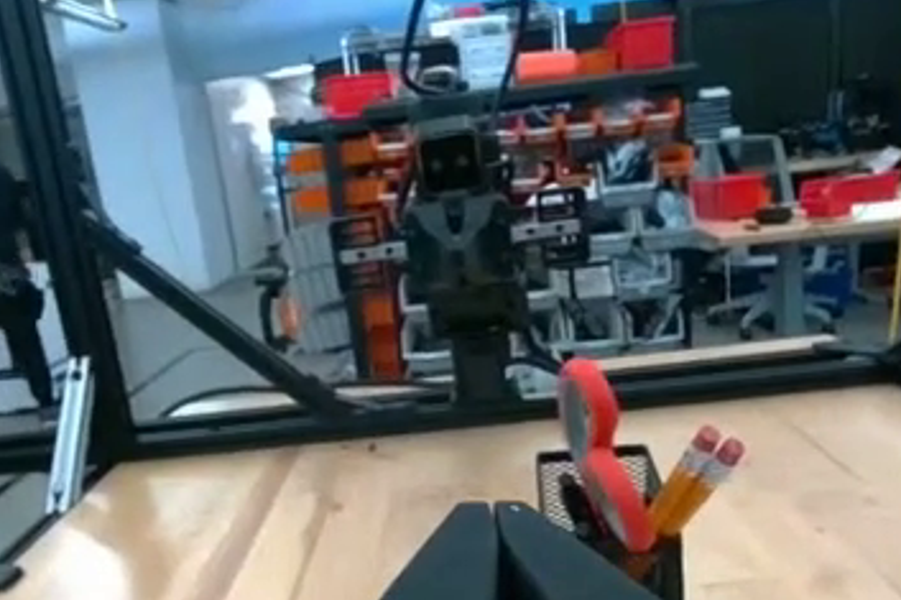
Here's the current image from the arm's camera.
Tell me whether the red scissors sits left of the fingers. Nope.
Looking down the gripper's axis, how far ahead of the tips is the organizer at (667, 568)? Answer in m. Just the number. 0.168
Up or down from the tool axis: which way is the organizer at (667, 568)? down
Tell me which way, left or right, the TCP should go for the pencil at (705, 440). right
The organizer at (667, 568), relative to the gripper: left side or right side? right
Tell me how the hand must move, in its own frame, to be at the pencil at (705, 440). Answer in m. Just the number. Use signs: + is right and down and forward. 0.084, 0.052, 0.146
